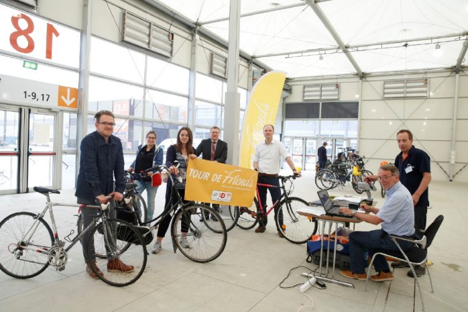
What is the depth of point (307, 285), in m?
2.770
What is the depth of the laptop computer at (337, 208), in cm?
301.0
